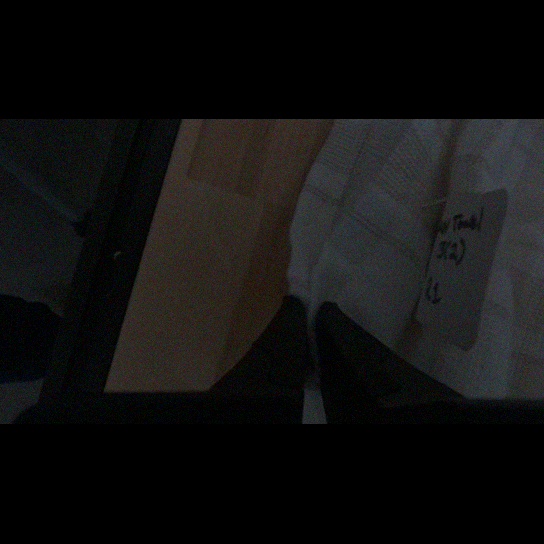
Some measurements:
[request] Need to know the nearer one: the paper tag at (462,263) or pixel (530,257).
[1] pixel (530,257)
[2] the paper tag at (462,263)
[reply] [2]
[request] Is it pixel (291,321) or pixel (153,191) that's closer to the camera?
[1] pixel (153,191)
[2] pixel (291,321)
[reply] [2]
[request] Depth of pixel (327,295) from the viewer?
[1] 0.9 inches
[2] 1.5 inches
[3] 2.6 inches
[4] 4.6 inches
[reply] [4]
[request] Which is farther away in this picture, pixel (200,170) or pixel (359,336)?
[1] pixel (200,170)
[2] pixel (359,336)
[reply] [1]
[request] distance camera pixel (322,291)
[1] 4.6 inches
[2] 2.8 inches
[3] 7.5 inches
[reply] [1]
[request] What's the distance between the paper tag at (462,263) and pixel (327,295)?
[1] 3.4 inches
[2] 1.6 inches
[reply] [2]
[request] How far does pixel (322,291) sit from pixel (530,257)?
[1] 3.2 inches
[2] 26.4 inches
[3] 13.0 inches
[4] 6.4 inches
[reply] [1]
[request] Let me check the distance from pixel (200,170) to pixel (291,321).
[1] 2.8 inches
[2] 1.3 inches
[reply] [1]
